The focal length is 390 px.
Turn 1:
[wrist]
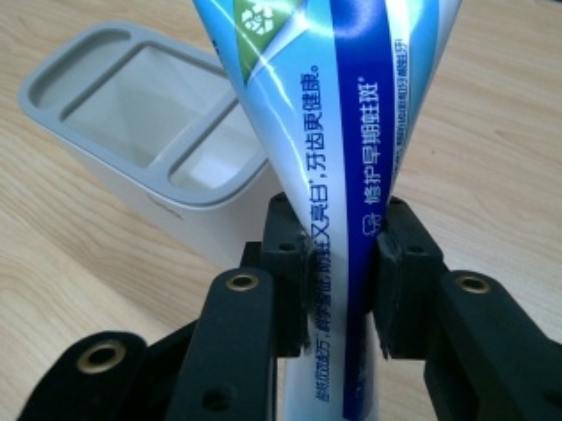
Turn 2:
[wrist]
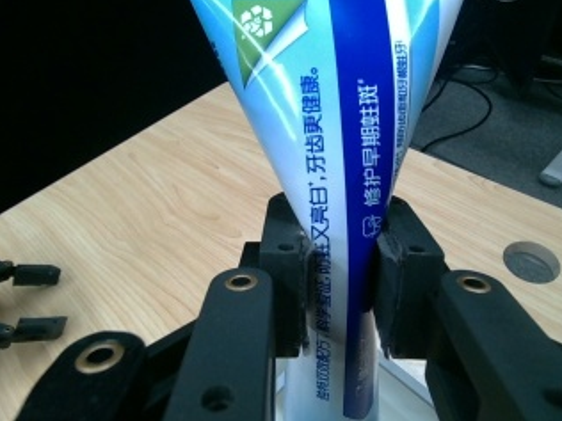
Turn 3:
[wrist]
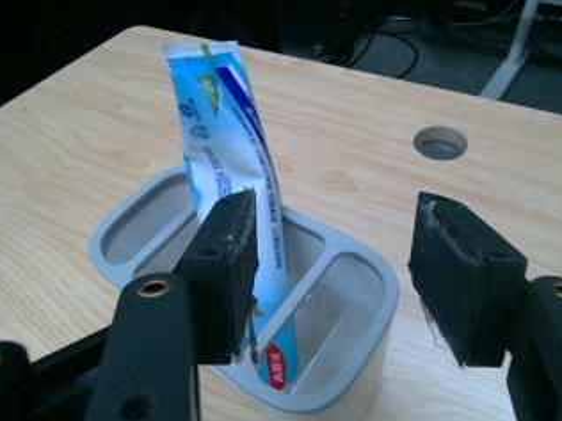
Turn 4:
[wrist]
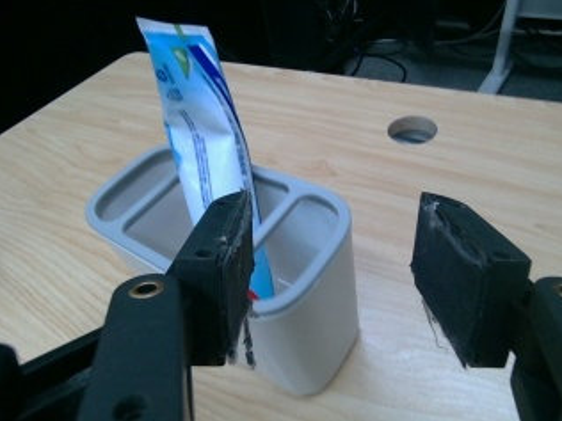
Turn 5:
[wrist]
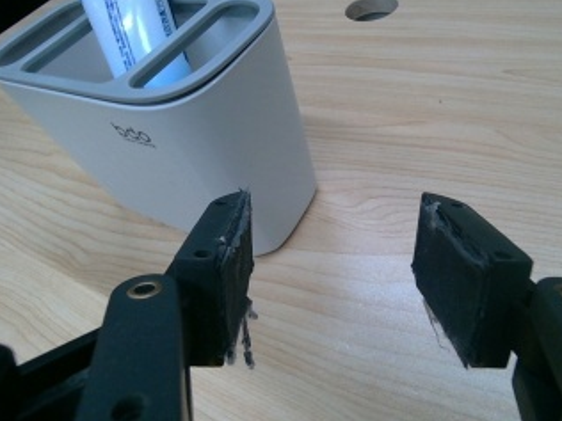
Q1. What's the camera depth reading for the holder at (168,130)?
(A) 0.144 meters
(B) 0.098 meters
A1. (A)

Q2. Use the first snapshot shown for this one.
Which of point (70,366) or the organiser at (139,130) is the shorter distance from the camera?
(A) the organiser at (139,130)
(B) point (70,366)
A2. (B)

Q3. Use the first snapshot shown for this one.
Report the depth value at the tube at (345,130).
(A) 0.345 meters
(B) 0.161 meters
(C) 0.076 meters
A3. (C)

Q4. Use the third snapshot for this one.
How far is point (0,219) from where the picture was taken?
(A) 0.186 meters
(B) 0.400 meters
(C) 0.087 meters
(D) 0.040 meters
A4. (B)

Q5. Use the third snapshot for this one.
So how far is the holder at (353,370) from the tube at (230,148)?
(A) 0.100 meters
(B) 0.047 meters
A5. (A)

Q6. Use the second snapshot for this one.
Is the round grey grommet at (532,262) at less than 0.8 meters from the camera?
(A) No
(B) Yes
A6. (B)

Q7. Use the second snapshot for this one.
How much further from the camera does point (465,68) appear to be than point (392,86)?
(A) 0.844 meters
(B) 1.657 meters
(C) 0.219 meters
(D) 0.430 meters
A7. (B)

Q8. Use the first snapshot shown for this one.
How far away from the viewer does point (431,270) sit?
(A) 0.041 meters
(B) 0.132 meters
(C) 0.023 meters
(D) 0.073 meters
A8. (D)

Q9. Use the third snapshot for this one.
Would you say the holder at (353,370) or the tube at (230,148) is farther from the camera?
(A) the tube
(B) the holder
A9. (A)

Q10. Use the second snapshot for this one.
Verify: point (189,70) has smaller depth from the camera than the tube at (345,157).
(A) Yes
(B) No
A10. (B)

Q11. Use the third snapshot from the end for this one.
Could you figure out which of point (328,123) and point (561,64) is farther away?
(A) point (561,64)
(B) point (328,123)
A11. (A)

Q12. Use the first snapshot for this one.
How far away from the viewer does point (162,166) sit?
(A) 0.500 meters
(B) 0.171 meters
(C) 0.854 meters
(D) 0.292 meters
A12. (B)

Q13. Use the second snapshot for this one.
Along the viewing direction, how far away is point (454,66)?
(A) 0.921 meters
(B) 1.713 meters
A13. (B)

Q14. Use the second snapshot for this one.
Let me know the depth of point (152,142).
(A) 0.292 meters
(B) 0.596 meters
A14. (B)

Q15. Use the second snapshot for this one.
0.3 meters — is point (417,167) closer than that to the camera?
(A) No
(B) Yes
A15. (A)

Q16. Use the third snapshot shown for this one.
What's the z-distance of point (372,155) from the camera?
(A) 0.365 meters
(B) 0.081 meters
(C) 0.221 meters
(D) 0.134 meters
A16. (A)

